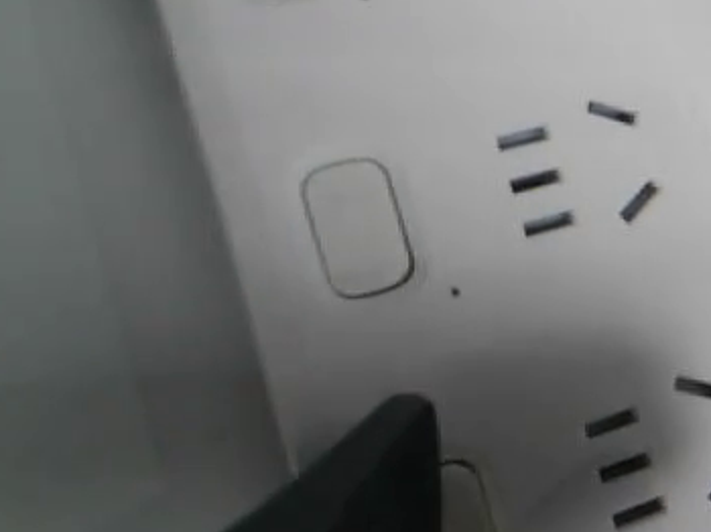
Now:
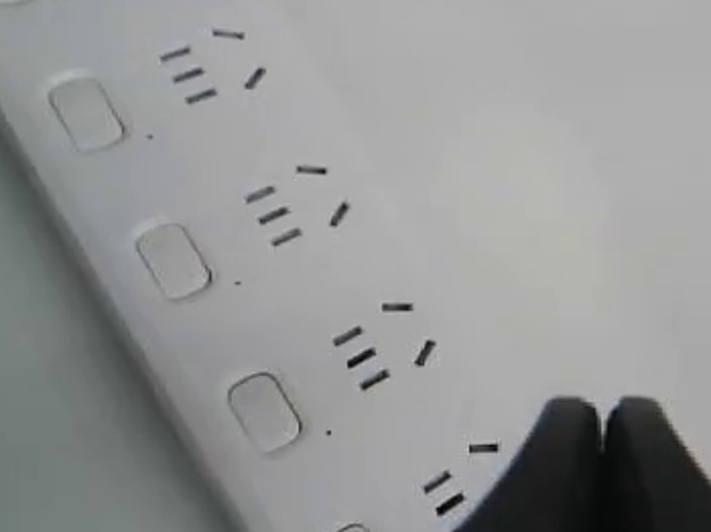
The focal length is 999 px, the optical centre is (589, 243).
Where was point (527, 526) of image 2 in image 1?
on the gripper
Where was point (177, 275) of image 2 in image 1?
[357, 255]
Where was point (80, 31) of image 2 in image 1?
out of view
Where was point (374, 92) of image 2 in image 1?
out of view
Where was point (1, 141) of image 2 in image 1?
out of view
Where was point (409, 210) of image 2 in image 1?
out of view
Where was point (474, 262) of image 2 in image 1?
out of view
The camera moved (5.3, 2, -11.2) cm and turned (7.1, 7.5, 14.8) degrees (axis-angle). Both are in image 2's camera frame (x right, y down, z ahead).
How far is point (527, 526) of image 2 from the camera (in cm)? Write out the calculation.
Same point in image 1: it moves with the camera, so can't triangulate
Depth ≈ 8.5 cm
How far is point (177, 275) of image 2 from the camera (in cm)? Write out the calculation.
Same point in image 1: (357, 255)
Lens distortion: small
Without the rotation = (357, 255) rotated by (-7.1, -7.5, -14.8) degrees = (239, 461)
Shift in y = 461 - 275 = 186 px
Pixels from centre = 461 - 243 = 218 px
Depth = (focal length · move down - pixels from centre · move ahead) / shift = (999 · 2 - 218 · (-11.2)) / 186 = (1998 - (-2441.6)) / 186 = 4439.6 / 186 = 23.9 cm
